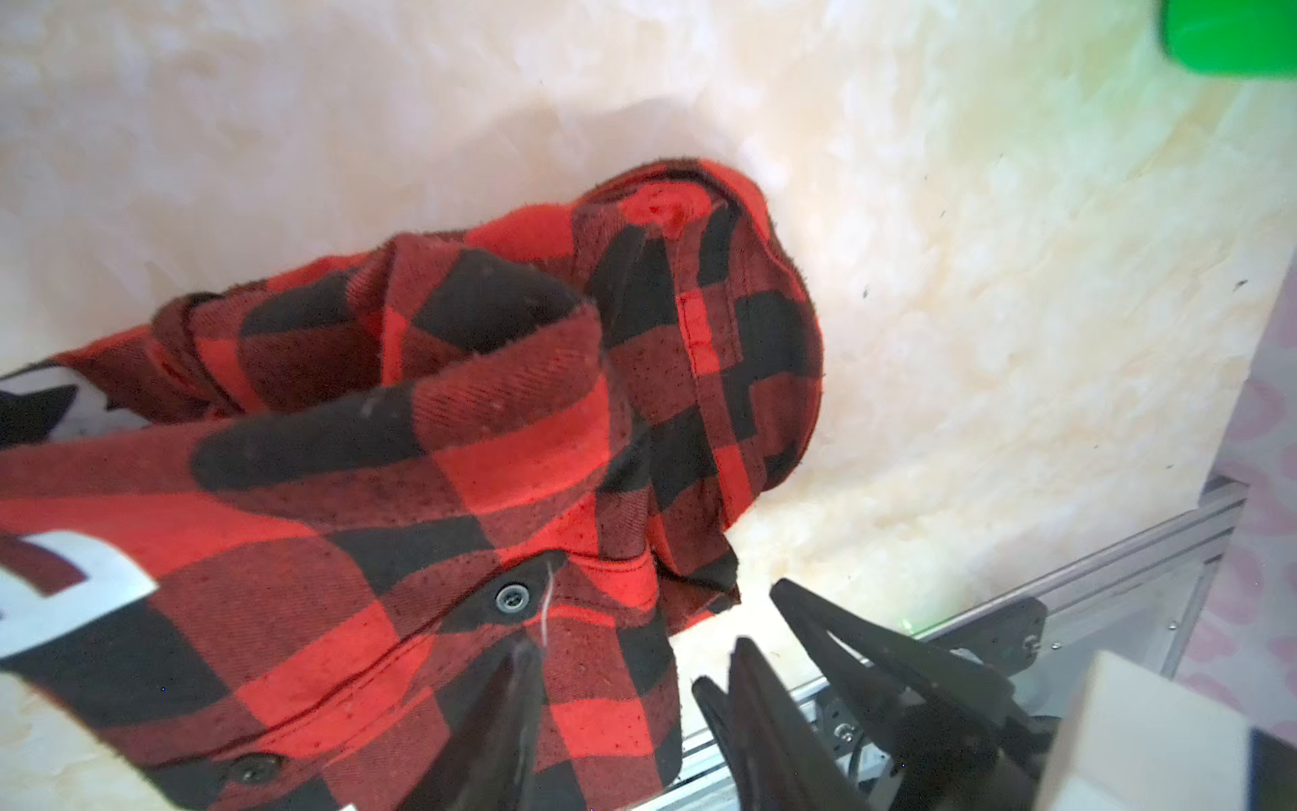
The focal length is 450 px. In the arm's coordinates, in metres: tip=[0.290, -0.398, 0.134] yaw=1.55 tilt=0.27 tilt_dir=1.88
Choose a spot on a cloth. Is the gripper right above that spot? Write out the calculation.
Cloth: at (421, 457)
Spot straight below the gripper: (558, 419)
Gap right in the image ≈ -0.036 m
Gap up in the image ≈ 0.040 m (measured in the arm's xy plane; from this camera angle, the point appears below the landing spot)
Image right, in the arm's axes = (cos(yaw), sin(yaw)) = (cos(1.55), sin(1.55)) = (0.021, 1.000)
Image up, in the arm's axes = (-sin(yaw), cos(yaw)) = (-1.000, 0.021)
Move = gap right × image right + gap up × image up = -0.036 × (0.021, 1.000) + 0.040 × (-1.000, 0.021) = (-0.041, -0.035) m
Goal = tip + move = (0.290, -0.398) + (-0.041, -0.035) = (0.249, -0.433) m
Distance to move = √((-0.041)² + (-0.035)²) = 0.054 m
Lined up (within 0.02 m)? 0.054 ≥ 0.02, so no
